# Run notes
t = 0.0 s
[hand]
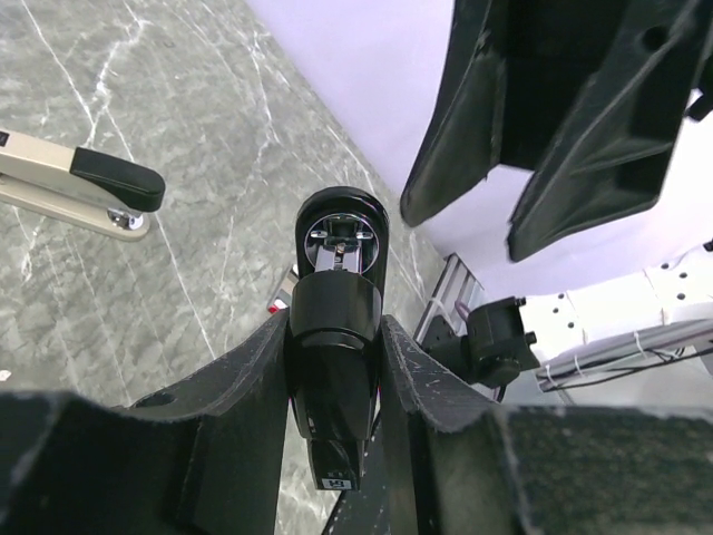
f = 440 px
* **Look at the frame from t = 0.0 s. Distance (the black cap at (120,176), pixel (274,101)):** 35.2 cm
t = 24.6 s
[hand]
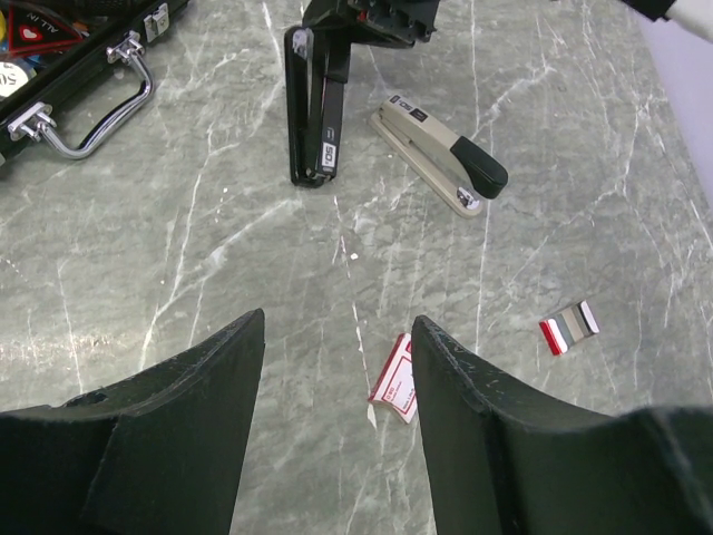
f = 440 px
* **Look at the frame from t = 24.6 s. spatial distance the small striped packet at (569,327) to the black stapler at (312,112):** 35.2 cm
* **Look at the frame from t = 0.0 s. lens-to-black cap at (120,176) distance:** 31.7 cm
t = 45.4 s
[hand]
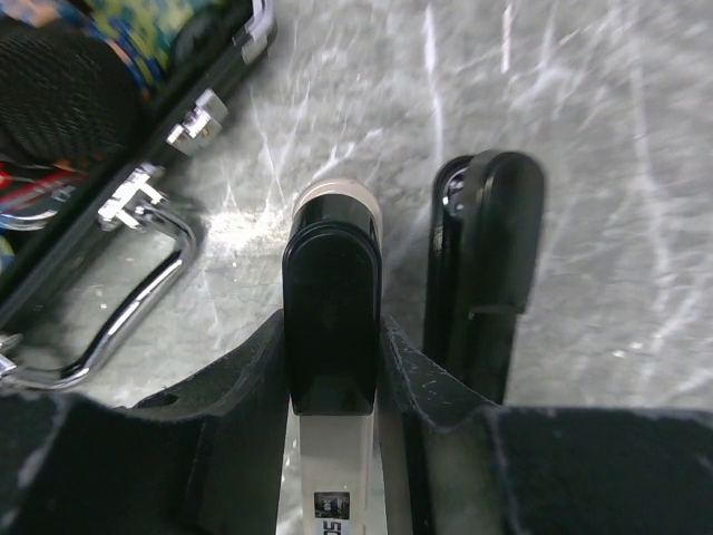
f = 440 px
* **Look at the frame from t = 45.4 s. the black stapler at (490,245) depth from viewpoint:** 16.8 cm
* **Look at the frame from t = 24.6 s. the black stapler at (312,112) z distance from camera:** 37.6 cm
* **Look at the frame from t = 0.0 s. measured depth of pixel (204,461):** 6.2 cm
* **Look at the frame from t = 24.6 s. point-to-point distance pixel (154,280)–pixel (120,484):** 30.2 cm
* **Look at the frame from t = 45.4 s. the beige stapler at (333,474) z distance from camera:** 15.0 cm
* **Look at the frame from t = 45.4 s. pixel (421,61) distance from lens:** 21.9 cm
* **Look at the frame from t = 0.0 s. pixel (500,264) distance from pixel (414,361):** 73.6 cm
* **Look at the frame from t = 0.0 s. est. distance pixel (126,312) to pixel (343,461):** 25.6 cm
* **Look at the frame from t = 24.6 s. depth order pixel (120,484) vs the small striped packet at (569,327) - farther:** the small striped packet at (569,327)
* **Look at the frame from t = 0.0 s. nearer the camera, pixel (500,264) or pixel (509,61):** pixel (509,61)
